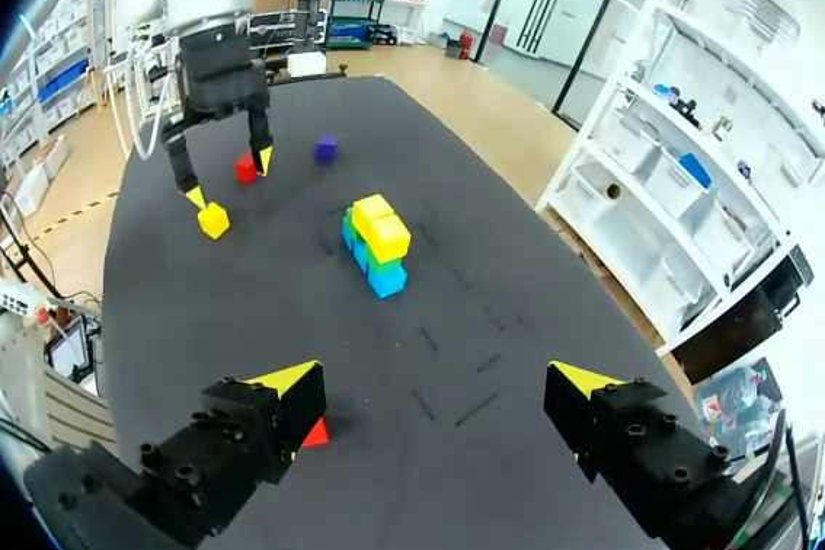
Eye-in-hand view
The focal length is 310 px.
Quick one: the yellow cube @ (389, 243) or the small purple cube @ (328, 153), which is farther out from the camera?
the small purple cube
Width across the yellow cube @ (389, 243), please. Use centimeters.
3.9 centimeters
need distance the yellow cube @ (389, 243) to the small purple cube @ (328, 153)
Use centimeters.
27.0 centimeters
